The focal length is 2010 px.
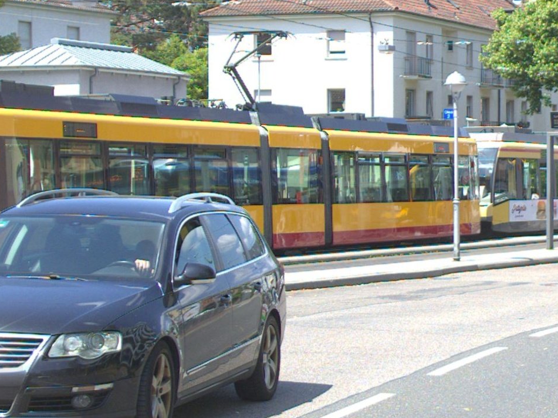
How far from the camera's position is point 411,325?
861 inches

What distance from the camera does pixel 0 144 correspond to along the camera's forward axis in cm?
3403

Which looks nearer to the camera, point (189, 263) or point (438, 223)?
point (189, 263)

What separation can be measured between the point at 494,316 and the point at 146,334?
12478mm

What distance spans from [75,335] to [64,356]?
0.14m

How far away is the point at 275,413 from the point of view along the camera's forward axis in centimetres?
1371

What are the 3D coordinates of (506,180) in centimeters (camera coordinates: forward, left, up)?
(6131, -695, 86)

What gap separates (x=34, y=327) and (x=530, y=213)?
1965 inches

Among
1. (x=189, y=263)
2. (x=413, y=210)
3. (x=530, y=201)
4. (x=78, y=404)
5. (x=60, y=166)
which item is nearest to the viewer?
(x=78, y=404)

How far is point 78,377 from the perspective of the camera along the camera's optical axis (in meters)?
11.4

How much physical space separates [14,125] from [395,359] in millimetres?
17247

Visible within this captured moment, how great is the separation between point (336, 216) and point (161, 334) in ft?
114

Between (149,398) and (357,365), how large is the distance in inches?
234

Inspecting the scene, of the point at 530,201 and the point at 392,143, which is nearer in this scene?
the point at 392,143

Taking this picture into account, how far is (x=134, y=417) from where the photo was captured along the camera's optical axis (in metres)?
11.7

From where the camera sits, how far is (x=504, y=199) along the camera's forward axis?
60.1 meters

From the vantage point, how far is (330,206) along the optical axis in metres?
46.4

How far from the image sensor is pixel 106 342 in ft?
38.1

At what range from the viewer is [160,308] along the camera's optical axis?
39.6 feet

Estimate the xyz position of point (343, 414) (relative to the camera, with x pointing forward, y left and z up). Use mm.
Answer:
(13809, -445, -1403)

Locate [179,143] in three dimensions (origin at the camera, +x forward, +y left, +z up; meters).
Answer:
(44.64, 2.20, 1.43)

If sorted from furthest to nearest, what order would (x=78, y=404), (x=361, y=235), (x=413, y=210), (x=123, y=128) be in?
1. (x=413, y=210)
2. (x=361, y=235)
3. (x=123, y=128)
4. (x=78, y=404)

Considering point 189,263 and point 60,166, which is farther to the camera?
point 60,166
